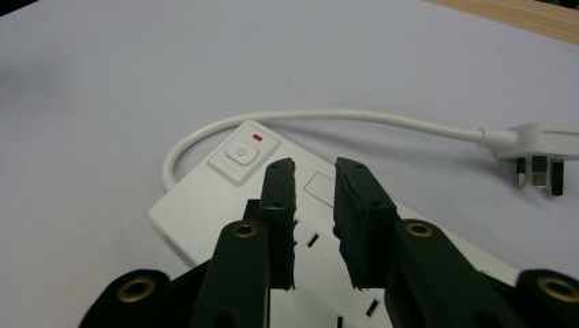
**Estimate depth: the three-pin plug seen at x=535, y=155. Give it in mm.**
160 millimeters.

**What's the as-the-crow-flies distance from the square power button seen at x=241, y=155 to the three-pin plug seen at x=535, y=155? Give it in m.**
0.163 meters.

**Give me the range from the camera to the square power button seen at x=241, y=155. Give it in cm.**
17.5 centimeters.

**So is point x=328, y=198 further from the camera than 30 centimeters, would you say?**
No.

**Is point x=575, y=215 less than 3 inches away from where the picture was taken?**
No.

